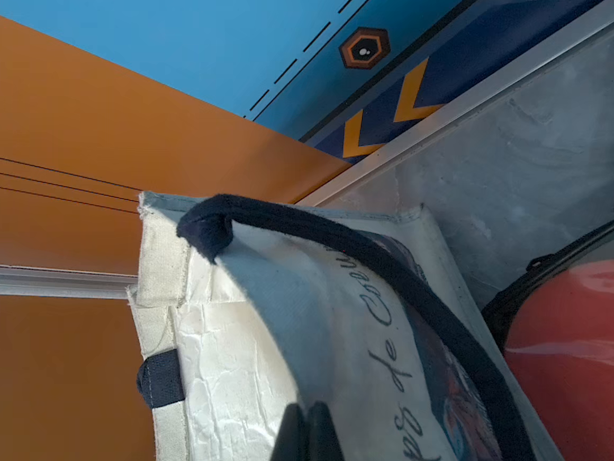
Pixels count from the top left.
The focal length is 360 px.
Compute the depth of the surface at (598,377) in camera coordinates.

22.8 cm

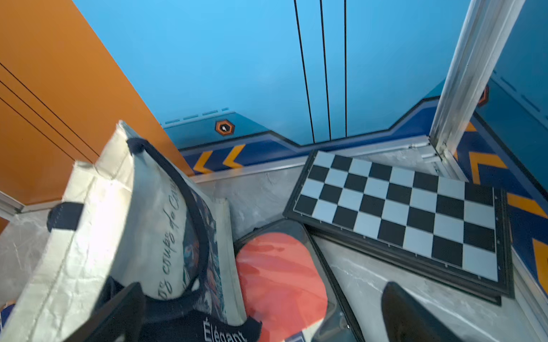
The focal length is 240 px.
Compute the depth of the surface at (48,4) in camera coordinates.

33.7 cm

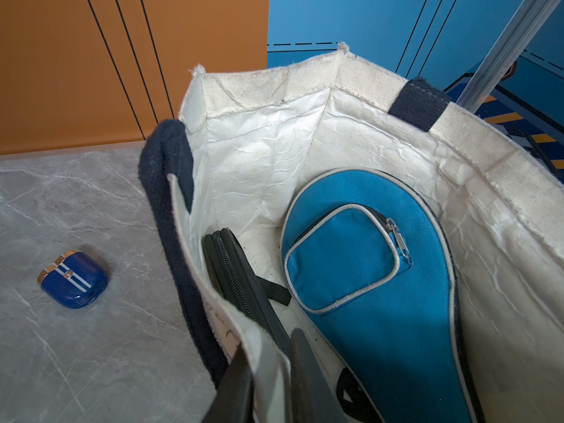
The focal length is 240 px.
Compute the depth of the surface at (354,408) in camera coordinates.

26.2 cm

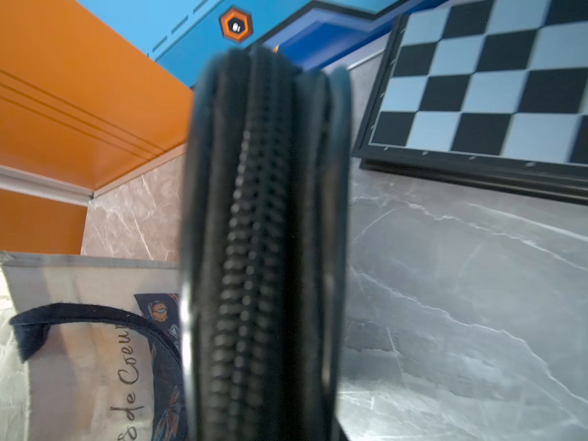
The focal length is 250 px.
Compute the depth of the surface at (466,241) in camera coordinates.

25.5 cm

